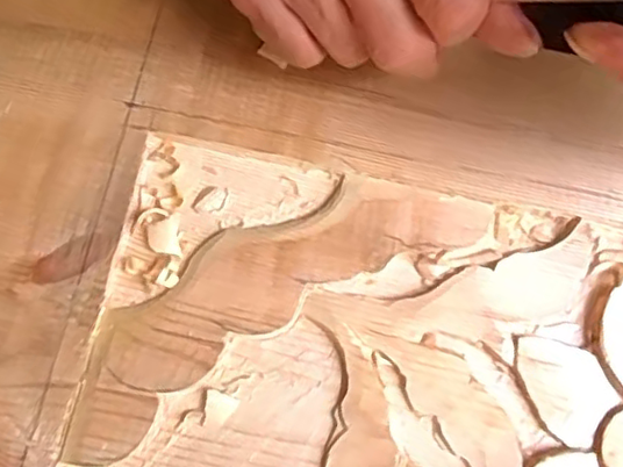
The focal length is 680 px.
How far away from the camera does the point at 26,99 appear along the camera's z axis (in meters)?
0.297

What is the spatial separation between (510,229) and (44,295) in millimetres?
198

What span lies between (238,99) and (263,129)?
0.059 ft

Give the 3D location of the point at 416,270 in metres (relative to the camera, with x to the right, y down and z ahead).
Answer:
(0.044, 0.015, 0.294)

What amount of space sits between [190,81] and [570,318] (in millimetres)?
192

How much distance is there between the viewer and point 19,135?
0.292 metres

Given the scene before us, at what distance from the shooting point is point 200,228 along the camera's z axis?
29.4 centimetres

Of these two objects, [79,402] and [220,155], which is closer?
[79,402]

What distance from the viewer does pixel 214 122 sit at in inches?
11.78

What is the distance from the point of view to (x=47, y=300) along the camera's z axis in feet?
0.909

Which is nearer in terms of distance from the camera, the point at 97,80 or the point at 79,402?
the point at 79,402

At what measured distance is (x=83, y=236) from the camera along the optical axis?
0.284m

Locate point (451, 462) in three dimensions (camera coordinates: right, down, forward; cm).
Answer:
(5.3, 8.7, 27.5)

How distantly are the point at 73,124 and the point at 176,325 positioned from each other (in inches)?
3.95

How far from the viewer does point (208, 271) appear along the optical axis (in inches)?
11.17

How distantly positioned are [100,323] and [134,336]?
0.017 metres

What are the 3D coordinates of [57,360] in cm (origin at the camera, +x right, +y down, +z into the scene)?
(-10.2, 5.0, 27.2)

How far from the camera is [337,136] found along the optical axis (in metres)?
0.299

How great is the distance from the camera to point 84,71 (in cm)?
30.1
